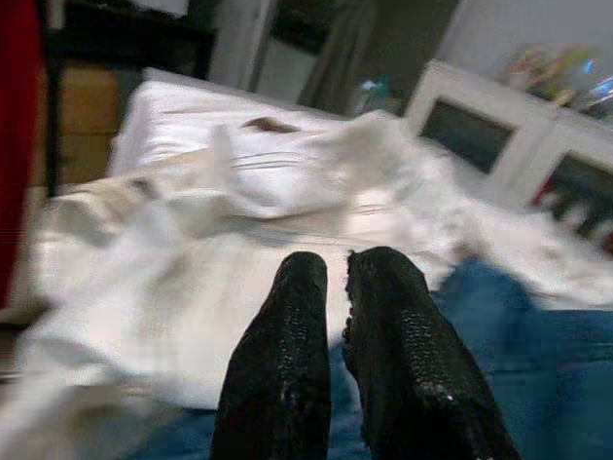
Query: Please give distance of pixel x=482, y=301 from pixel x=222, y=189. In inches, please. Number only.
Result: 7.0
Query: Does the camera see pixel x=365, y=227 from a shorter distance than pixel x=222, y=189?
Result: No
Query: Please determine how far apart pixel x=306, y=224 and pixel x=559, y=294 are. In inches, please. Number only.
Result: 14.5
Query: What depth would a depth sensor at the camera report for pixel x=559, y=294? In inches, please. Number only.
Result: 18.1
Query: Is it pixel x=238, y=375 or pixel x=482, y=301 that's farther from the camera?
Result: pixel x=482, y=301
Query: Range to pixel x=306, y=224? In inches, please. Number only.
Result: 10.2
